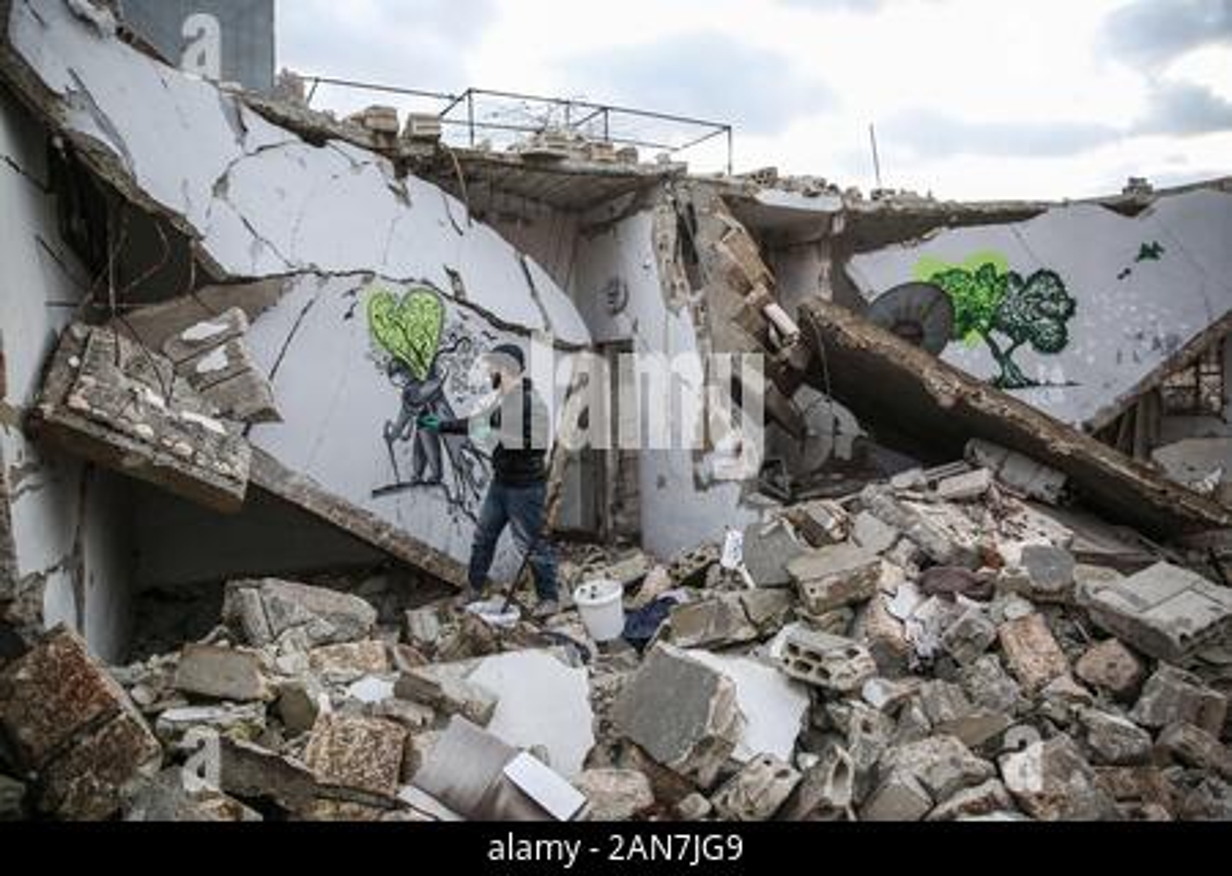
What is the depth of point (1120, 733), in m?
3.846
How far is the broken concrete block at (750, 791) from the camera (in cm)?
337.9
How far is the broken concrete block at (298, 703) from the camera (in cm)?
363.1
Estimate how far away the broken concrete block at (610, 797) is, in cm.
338.9
